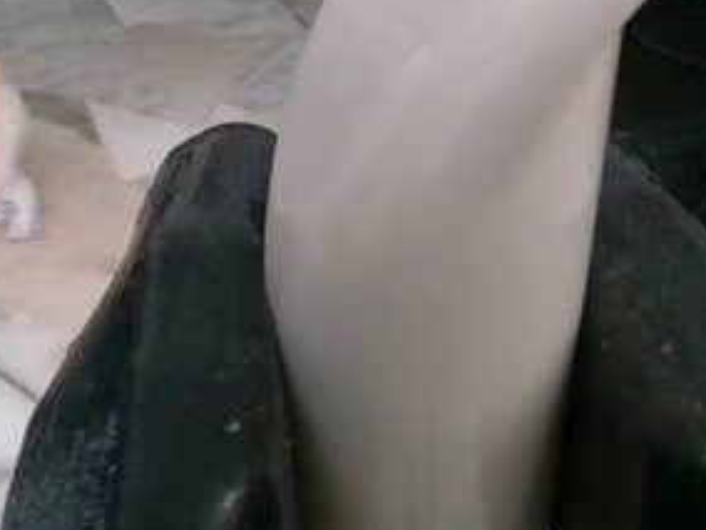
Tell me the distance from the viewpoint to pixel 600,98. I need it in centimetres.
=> 6.2 centimetres
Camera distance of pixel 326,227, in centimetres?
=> 6.0 centimetres
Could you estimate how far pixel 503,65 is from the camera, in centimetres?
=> 6.1 centimetres
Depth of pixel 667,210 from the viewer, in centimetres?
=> 7.6 centimetres
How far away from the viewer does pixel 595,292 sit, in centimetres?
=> 7.0 centimetres
